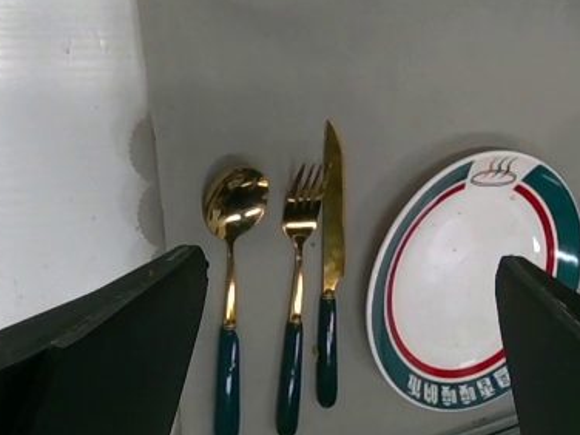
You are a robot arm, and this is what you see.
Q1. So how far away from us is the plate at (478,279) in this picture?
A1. 45.1 cm

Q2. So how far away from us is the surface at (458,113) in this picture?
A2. 40.8 cm

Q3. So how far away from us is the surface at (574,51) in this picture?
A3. 42.8 cm

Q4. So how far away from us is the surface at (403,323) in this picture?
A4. 42.8 cm

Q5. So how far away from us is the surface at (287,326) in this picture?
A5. 40.1 cm

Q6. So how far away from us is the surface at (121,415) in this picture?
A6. 10.5 cm

